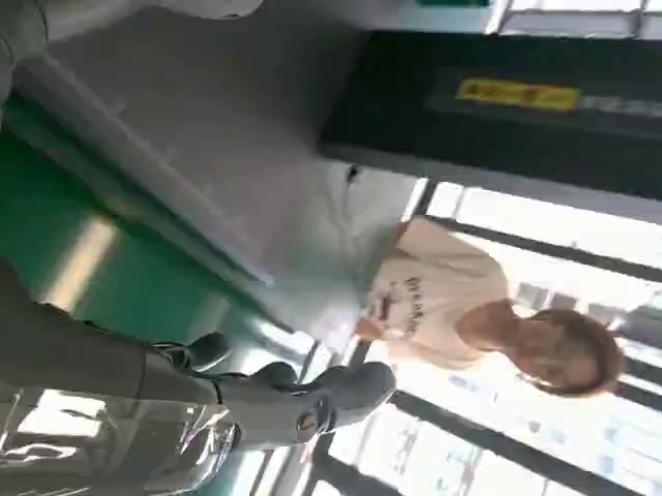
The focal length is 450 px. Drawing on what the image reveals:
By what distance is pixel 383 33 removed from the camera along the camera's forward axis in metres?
0.43

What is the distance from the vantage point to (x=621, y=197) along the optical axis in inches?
13.16

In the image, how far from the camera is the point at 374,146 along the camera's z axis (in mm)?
399

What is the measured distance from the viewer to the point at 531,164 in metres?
0.36

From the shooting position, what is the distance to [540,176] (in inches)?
13.85

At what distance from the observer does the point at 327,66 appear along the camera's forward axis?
1.230ft

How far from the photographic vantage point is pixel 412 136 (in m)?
0.39
